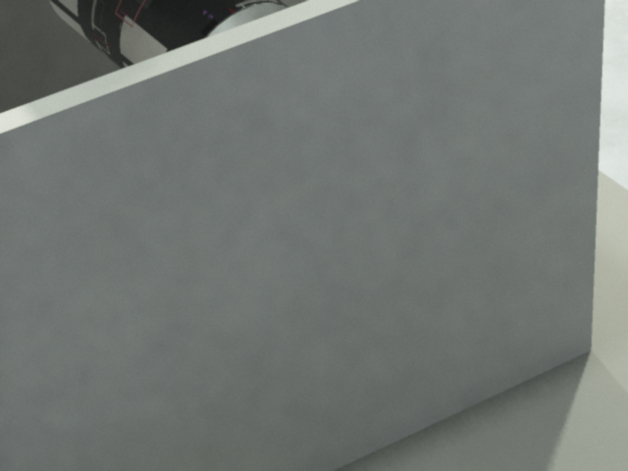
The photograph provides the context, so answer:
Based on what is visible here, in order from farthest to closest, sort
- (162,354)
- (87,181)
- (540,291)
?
1. (540,291)
2. (162,354)
3. (87,181)

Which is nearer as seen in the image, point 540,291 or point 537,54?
point 537,54

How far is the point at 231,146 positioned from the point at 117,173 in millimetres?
50

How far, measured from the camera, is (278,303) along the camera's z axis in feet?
3.501

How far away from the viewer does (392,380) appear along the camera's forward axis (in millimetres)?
1128

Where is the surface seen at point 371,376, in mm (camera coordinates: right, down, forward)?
(24, 58, 1120)

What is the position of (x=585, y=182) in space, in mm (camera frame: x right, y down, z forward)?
(115, -23, 1142)

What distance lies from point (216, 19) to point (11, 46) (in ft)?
0.674

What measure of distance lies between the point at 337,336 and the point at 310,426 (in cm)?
4.2

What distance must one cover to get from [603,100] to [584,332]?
179.4cm

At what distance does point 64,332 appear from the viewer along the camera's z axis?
1.007m

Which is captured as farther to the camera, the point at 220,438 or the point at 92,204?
the point at 220,438

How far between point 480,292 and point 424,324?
0.030 meters

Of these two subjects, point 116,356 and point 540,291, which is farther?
point 540,291

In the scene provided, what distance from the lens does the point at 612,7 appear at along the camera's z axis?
3130 millimetres

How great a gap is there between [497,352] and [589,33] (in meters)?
0.149

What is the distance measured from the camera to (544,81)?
1098 mm

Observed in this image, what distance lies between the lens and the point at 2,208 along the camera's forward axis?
96.2cm

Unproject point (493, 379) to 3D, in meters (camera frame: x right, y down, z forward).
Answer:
(0.077, 0.062, 1.167)

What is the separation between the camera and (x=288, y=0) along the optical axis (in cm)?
129.2

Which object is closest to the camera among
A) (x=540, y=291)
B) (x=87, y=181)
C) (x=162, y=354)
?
(x=87, y=181)

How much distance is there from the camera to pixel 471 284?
113.0cm

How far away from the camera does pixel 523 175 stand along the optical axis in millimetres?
1117
